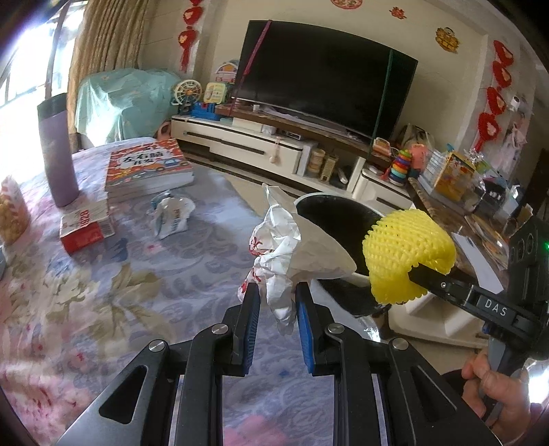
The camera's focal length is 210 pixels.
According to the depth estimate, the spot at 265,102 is 51.5 in from the camera.
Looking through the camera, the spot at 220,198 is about 12.5 in away.
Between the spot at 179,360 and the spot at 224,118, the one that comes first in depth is the spot at 179,360.
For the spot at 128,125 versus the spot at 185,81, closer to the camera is the spot at 128,125.
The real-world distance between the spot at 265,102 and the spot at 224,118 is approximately 12.8 in.
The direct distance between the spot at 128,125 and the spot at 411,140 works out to 79.3 in.
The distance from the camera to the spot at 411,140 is 45.3 in.
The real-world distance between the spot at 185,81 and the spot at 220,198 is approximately 64.9 in.
